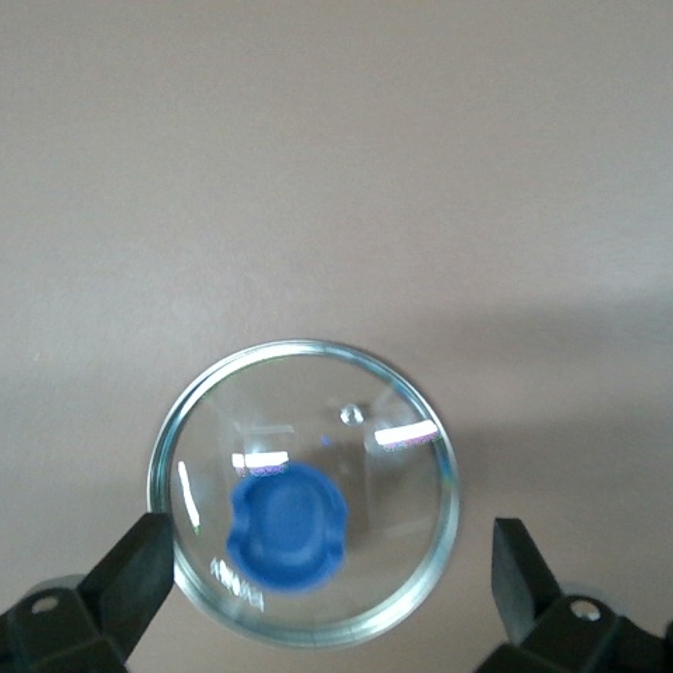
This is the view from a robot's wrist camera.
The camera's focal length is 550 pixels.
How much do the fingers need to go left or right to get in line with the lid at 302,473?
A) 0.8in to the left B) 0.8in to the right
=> A
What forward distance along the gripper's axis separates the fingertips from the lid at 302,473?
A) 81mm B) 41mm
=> A
